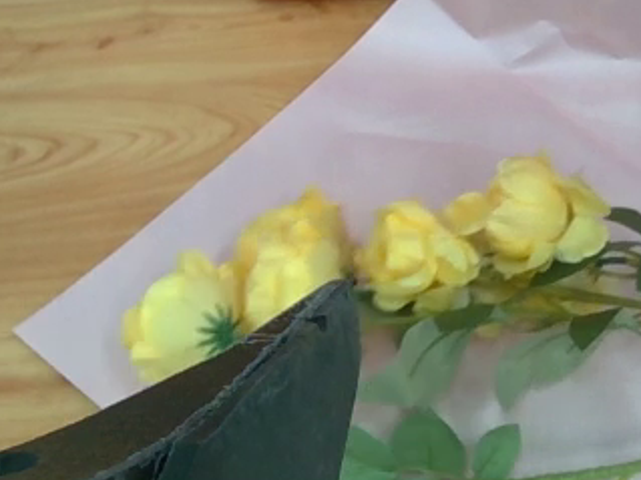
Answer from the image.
Estimate how far from the lens the spot at (543,306) is. I need it in inches. Leave out the unit.
15.1

is the spot at (535,187) behind the spot at (360,9) depth-wise
(yes/no)
No.

Which is at a greater distance from the camera, the spot at (519,382) or the spot at (342,3)?
spot at (342,3)

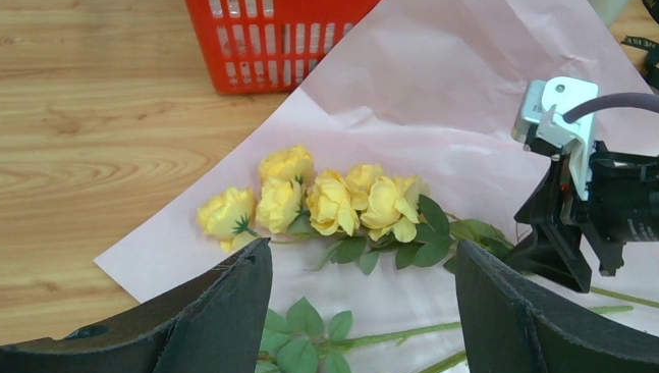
Estimate how far from the lens the spot at (200,82) is. I need it in inches. Leave out the unit.
20.4

is the spot at (142,50) behind the spot at (173,336) depth-wise
(yes/no)
Yes.

